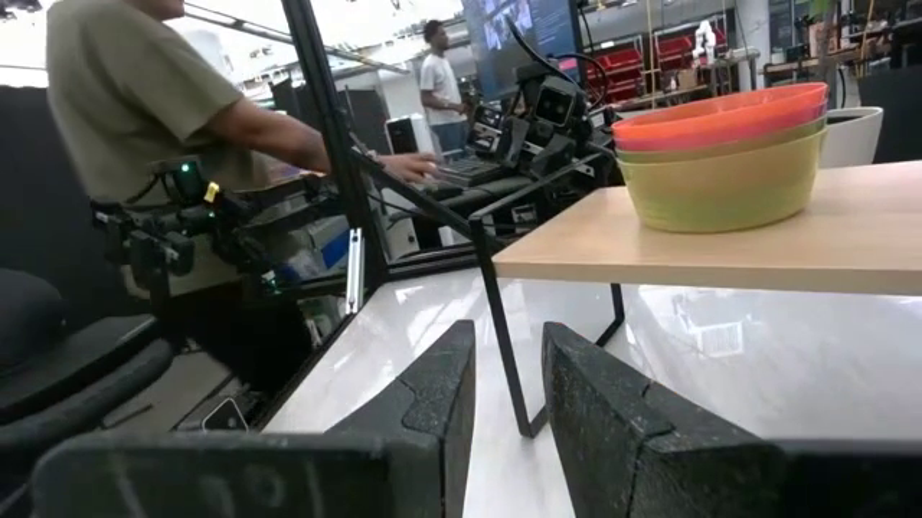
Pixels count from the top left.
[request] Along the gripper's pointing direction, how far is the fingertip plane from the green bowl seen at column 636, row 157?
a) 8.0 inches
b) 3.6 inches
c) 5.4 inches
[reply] a
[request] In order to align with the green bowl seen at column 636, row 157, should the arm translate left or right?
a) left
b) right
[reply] b
